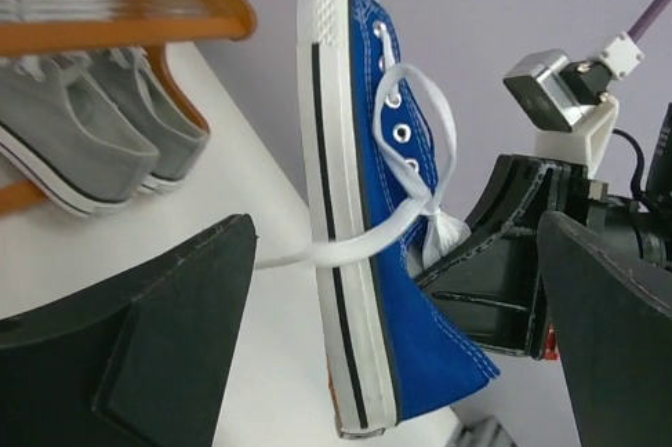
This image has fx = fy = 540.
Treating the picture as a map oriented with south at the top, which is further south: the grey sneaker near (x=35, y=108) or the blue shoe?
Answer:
the grey sneaker
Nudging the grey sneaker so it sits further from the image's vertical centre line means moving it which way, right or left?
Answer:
left
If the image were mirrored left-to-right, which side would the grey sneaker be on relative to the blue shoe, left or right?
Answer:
right
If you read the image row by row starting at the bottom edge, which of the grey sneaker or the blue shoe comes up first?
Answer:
the blue shoe
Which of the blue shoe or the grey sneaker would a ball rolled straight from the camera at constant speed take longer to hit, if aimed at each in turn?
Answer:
the grey sneaker
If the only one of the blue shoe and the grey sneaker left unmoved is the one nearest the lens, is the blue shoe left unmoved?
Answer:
yes
